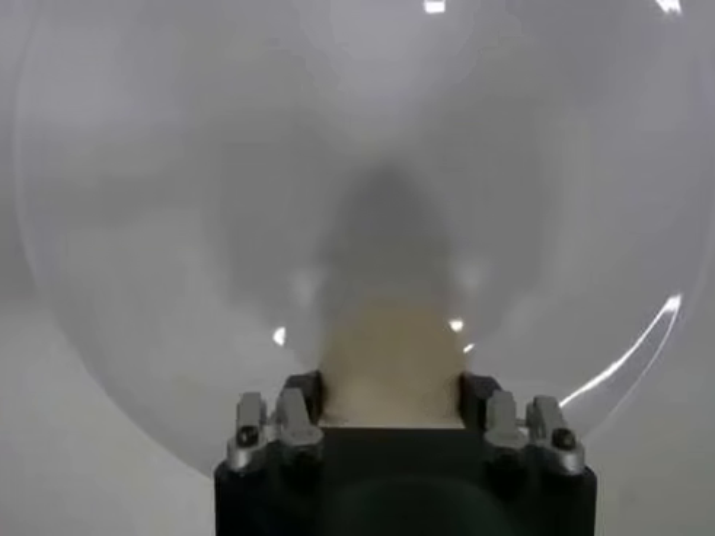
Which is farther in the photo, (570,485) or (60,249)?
(60,249)

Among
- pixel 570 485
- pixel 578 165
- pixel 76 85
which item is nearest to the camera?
pixel 570 485

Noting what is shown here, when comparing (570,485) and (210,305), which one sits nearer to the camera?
(570,485)

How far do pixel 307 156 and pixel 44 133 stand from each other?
119mm

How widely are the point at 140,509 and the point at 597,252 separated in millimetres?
272

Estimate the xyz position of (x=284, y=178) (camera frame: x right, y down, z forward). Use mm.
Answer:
(-36, -44, 240)

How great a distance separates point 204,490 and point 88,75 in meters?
0.210

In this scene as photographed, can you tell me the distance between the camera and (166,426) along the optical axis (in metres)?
0.242

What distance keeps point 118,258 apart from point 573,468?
0.214m

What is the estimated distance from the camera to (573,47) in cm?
23.5

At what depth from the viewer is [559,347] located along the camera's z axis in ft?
0.819

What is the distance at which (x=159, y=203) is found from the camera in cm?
23.8

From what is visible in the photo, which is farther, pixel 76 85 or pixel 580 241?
pixel 580 241

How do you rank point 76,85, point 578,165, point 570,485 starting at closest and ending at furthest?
point 570,485, point 76,85, point 578,165

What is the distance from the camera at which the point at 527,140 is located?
0.792 ft

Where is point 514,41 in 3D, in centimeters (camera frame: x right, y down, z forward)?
(7.8, -11.1, 23.7)

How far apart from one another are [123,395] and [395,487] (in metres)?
0.164

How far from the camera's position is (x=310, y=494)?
134mm

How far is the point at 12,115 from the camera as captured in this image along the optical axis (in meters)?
0.236

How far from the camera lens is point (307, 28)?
0.234 metres

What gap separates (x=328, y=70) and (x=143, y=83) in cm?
8.8

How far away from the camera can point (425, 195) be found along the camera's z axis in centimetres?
24.3

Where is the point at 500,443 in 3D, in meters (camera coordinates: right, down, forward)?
(0.045, 0.055, 0.150)
